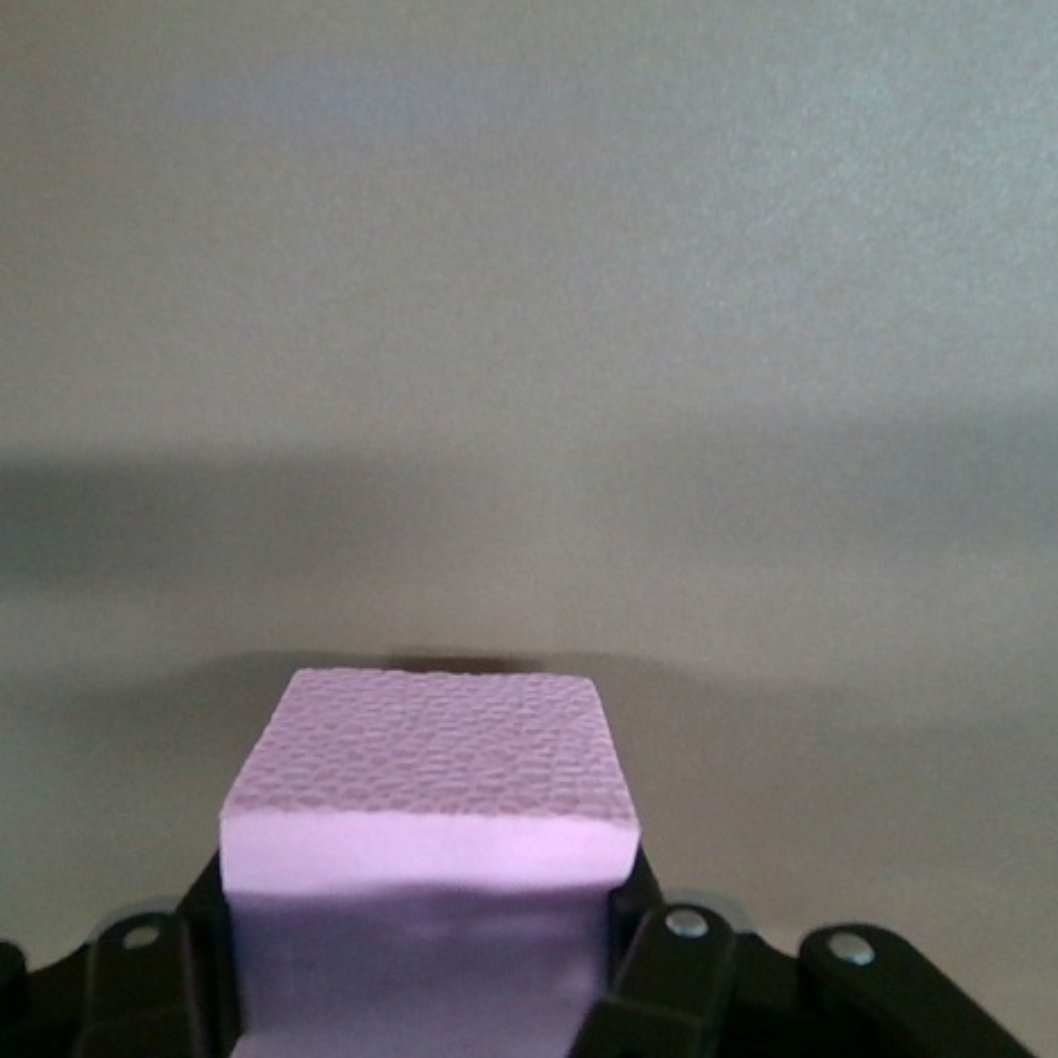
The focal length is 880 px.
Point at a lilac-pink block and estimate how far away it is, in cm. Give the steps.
Position in the image: (431, 832)
Opposite edges: (223, 863), (630, 863)
Apparent size = 630 − 223 = 407 px
Physical size ≈ 5.8 cm
Distance = focal length × physical size ÷ apparent size = 880 × 5.8 ÷ 407 = 12.5 cm
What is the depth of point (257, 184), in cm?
18.9
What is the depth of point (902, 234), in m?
0.183
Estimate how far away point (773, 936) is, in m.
0.216
